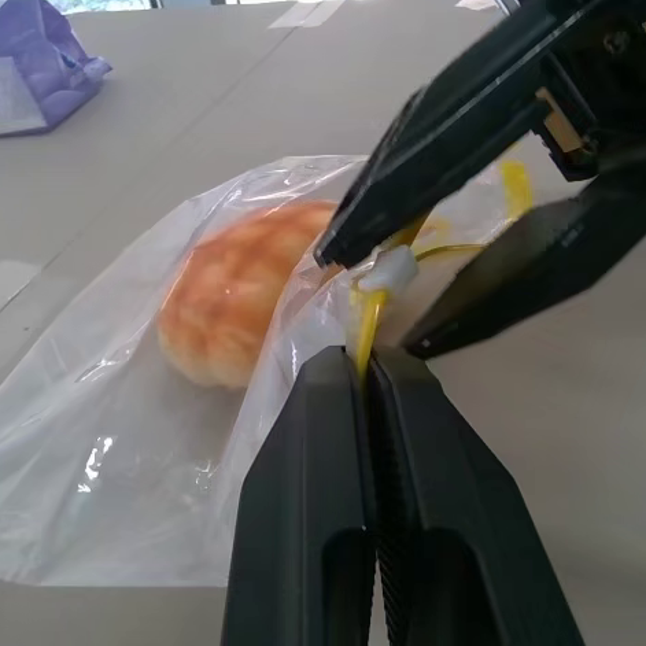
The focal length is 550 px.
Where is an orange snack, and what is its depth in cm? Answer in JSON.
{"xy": [214, 317], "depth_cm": 17.6}
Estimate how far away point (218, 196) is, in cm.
29.6
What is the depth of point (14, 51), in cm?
38.5
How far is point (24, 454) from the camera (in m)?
0.19
